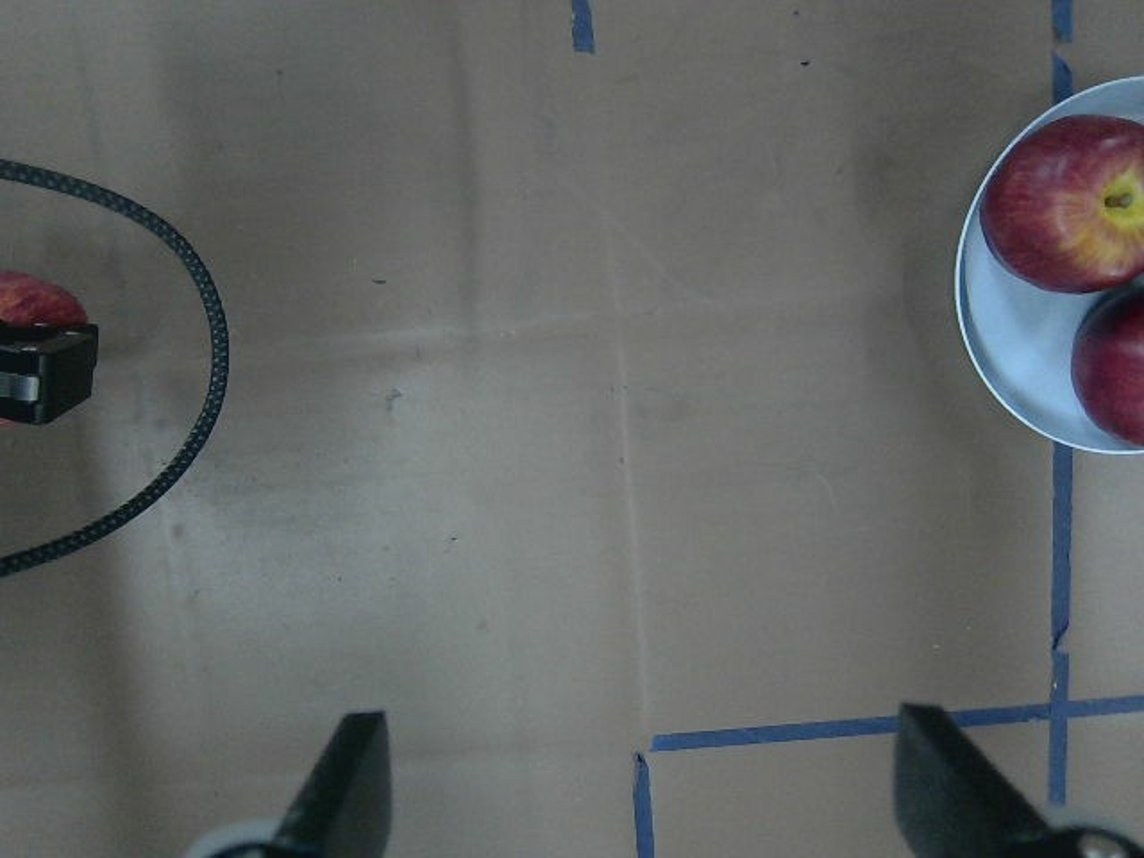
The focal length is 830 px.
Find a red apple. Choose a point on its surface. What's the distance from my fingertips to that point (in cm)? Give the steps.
Where the fingertips would meet: pixel (636, 728), depth ≈ 16.0 cm
Red apple: pixel (1062, 204), depth ≈ 35.6 cm
Ahead = object depth − fingertip depth = 35.6 − 16.0 = 19.6 cm
Right of the fingertips ≈ 19.8 cm
Down from the fingertips ≈ -15.4 cm
Total distance = √(ahead² + right² + down²) = √(19.6² + 19.8² + (-15.4)²) = 31.8 cm
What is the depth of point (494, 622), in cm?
46.1
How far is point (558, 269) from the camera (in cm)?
42.9
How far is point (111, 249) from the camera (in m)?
0.428
